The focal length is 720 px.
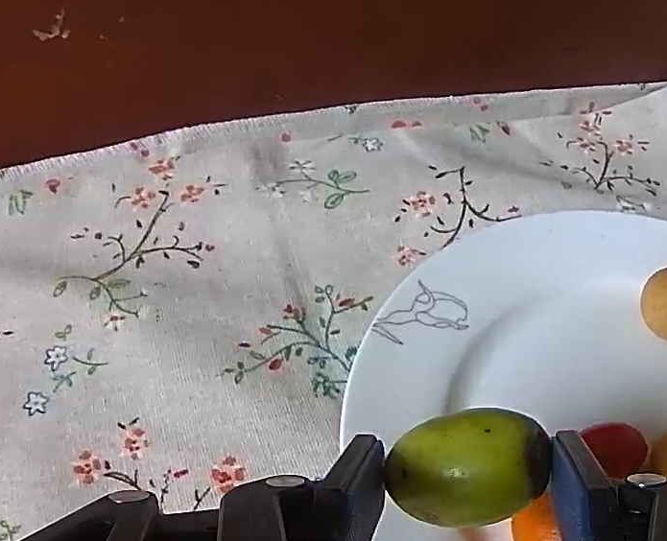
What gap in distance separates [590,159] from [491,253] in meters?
0.097

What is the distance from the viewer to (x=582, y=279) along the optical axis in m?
0.252

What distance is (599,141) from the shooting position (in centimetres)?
32.4

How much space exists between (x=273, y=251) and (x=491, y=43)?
0.448 feet

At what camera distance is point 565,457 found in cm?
12.8

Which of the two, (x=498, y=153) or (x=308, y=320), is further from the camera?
(x=498, y=153)

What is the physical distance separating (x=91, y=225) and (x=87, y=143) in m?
0.041

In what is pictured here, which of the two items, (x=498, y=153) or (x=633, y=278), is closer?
(x=633, y=278)

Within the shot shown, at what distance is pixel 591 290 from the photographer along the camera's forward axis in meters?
0.251

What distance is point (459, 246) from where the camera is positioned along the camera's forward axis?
0.827ft

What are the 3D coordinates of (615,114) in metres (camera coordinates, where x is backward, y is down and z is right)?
(-0.334, -0.080, 0.140)

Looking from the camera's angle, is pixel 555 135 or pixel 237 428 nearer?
pixel 237 428

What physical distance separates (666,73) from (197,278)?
25.9 centimetres

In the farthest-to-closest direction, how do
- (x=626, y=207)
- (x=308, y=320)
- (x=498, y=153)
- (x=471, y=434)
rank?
(x=498, y=153), (x=626, y=207), (x=308, y=320), (x=471, y=434)

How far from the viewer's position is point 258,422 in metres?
0.218

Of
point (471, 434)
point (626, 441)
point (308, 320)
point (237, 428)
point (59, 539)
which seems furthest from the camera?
point (308, 320)

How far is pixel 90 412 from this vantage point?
221mm

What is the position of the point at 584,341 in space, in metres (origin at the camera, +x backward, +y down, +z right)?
(-0.237, 0.025, 0.087)

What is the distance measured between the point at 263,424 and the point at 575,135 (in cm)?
20.7

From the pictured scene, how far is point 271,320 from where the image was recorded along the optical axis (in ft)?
0.806

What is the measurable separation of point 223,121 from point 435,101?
96 mm

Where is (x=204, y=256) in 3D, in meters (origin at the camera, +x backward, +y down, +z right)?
(-0.266, -0.005, -0.048)

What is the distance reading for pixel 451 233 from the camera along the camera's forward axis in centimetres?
27.1
